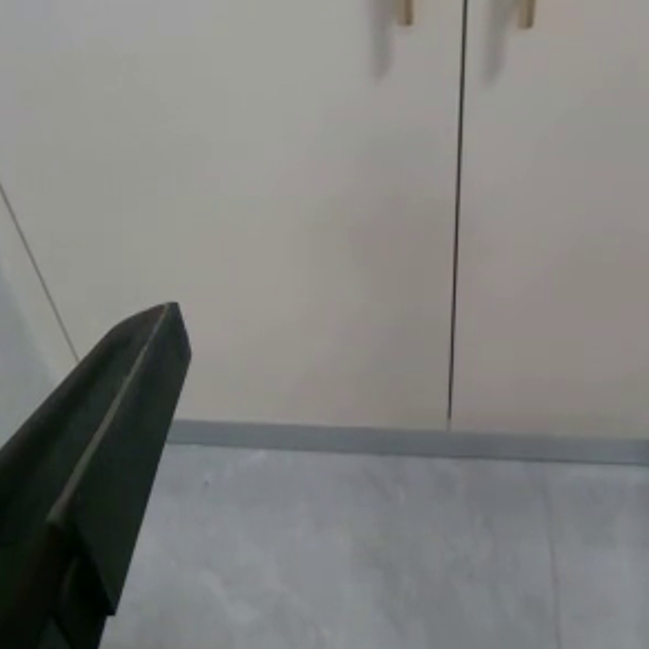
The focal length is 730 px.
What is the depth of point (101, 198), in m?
0.62
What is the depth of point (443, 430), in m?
0.80
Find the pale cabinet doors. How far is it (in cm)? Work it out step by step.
Pixel: (252, 170)
Endpoints: (5, 187), (454, 187)
Apparent span = 454 - 5 = 449 px
Real span: about 38.2 cm
Depth = focal length * real span / apparent span = 730 * 38.2 / 449 = 62.1 cm
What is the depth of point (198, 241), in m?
0.64
